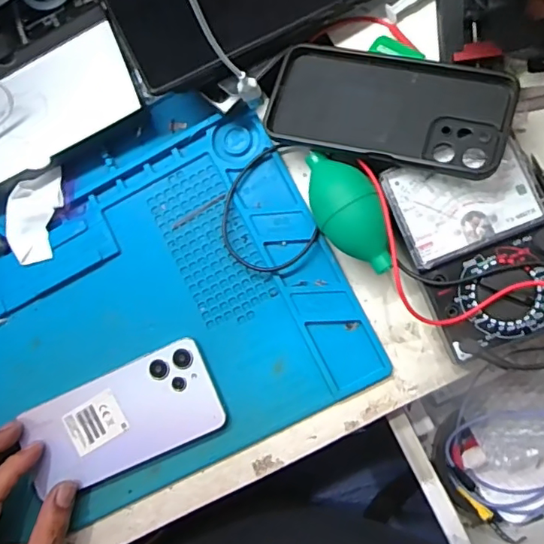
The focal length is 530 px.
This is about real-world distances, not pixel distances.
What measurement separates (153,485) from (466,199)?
0.330 meters

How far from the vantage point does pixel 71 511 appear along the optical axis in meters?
0.419

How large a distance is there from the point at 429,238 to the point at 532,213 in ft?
0.233

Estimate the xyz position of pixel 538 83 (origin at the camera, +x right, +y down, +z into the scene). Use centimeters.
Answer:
(20.6, -14.6, 40.9)

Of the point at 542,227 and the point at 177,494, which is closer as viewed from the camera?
the point at 542,227

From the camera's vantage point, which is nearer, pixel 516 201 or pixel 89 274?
pixel 516 201

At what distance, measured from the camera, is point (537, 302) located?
14.33 inches

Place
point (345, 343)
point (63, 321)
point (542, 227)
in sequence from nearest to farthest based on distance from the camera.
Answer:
point (542, 227)
point (345, 343)
point (63, 321)

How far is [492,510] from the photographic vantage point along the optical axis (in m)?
0.468

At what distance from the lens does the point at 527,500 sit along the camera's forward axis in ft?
1.514

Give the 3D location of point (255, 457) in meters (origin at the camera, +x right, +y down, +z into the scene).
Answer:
(-0.013, 0.147, 0.419)

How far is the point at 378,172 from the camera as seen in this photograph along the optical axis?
15.28 inches

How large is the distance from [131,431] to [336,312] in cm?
19.2

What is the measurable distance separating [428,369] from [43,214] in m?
0.340

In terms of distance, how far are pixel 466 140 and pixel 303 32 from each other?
15.2 cm

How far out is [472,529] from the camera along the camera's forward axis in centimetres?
48.5

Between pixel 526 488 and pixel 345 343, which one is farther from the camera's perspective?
pixel 526 488

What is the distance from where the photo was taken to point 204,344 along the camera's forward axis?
0.433m

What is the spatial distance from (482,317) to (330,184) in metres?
0.142

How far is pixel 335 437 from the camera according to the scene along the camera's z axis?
0.412 metres

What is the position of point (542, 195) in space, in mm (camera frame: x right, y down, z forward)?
(190, -54, 372)

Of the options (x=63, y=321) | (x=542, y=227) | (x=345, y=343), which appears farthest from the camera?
(x=63, y=321)

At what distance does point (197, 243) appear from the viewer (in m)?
0.439
